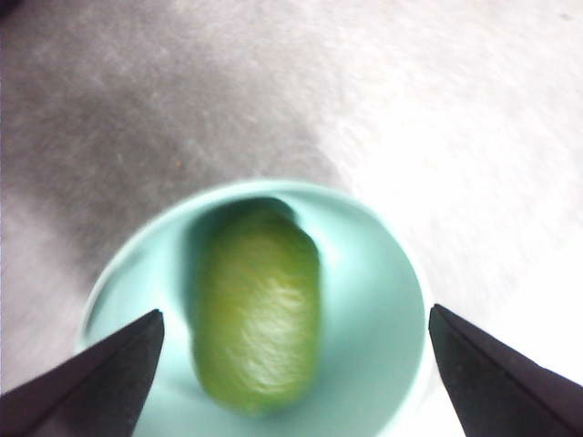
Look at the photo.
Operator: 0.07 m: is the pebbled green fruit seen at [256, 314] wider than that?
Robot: No
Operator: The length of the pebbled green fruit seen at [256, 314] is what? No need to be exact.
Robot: It's 0.08 m long.
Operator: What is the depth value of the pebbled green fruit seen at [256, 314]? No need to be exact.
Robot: Maybe 0.14 m.
